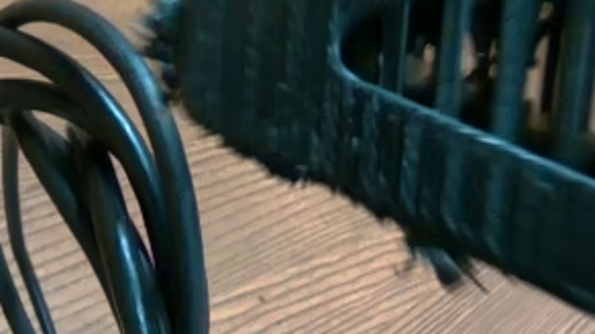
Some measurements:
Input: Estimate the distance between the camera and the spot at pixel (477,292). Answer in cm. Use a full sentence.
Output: The scene depth at the spot at pixel (477,292) is 63.1 cm.
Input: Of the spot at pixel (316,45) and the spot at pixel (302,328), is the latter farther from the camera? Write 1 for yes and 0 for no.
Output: 1
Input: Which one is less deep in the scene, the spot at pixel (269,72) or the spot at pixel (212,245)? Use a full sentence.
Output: Of the spot at pixel (269,72) and the spot at pixel (212,245), the one in front from the camera's view is the spot at pixel (269,72).
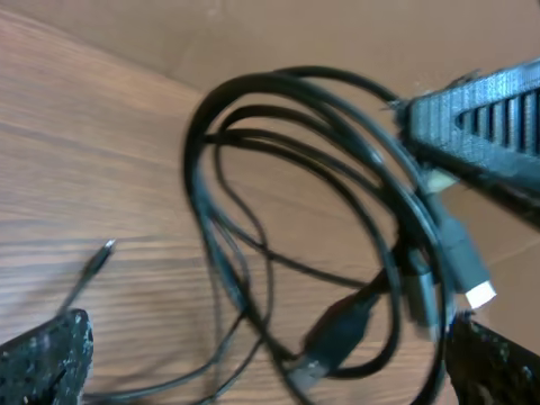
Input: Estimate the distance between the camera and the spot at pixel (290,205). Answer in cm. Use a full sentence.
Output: The scene depth at the spot at pixel (290,205) is 54.1 cm.
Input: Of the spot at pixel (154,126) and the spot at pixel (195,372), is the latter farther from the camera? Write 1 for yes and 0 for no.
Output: 0
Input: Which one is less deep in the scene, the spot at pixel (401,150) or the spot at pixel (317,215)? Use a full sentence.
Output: Of the spot at pixel (401,150) and the spot at pixel (317,215), the one in front from the camera's view is the spot at pixel (401,150).
